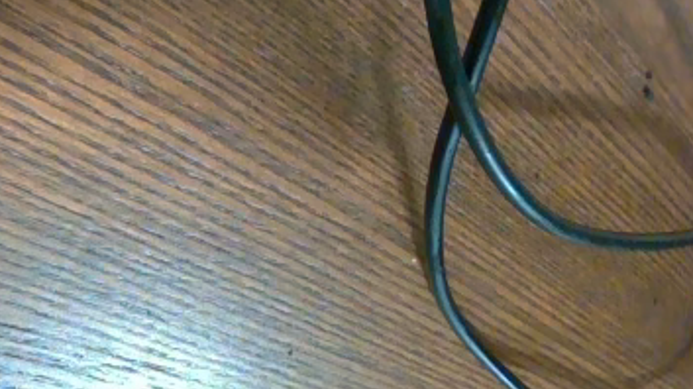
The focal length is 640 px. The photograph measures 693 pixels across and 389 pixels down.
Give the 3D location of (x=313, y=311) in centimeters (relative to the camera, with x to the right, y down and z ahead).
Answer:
(-0.7, 2.4, 12.9)

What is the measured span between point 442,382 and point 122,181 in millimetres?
96

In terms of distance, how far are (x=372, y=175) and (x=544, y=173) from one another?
4.9 centimetres

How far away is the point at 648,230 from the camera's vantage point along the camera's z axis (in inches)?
7.27

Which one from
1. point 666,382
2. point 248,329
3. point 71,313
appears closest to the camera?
point 71,313

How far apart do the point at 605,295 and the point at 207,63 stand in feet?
0.434

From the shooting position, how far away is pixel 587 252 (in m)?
0.172

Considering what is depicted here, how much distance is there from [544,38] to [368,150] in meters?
0.047

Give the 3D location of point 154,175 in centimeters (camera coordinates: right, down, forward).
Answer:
(-3.2, -0.3, 10.2)

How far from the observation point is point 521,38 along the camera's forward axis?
0.452 ft

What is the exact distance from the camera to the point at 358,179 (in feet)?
0.411

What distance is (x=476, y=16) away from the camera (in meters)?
0.129

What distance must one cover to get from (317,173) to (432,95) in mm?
29

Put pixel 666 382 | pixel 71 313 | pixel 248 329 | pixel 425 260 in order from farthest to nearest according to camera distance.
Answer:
pixel 666 382 → pixel 425 260 → pixel 248 329 → pixel 71 313

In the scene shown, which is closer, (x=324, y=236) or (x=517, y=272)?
(x=324, y=236)

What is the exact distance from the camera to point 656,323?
20.3cm

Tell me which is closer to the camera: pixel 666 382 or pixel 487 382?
pixel 487 382

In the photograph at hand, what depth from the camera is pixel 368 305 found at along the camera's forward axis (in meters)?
0.137

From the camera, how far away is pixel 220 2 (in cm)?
10.0

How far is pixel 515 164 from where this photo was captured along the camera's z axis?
148 millimetres

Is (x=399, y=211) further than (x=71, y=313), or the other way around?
(x=399, y=211)

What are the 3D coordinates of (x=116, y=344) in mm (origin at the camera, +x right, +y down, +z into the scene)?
(-40, 26, 106)

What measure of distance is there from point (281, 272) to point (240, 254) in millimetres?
10
